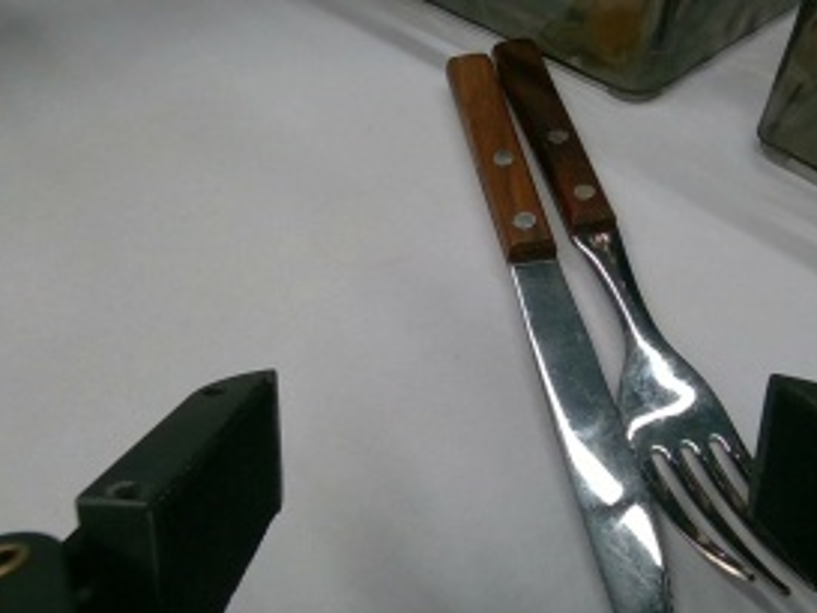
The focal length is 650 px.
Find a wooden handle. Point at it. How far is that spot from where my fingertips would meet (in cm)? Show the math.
Where the fingertips would meet: at (502, 396), depth ≈ 11.2 cm
Wooden handle: at (507, 183), depth ≈ 18.2 cm
Forward = object depth − fingertip depth = 18.2 − 11.2 = 7.0 cm
Right of the fingertips ≈ 0.7 cm
Down from the fingertips ≈ -5.5 cm
Total distance = √(forward² + right² + down²) = √(7.0² + 0.7² + (-5.5)²) = 8.9 cm
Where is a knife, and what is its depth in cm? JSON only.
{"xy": [612, 491], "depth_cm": 13.1}
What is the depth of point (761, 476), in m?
0.093
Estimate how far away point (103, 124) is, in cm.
23.5
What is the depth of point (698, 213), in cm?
18.1
